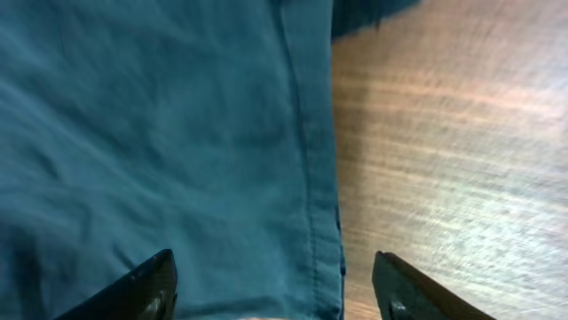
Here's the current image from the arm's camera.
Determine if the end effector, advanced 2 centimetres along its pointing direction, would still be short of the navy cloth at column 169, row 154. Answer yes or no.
yes
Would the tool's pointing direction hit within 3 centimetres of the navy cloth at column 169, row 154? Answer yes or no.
no
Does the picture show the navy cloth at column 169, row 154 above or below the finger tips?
above
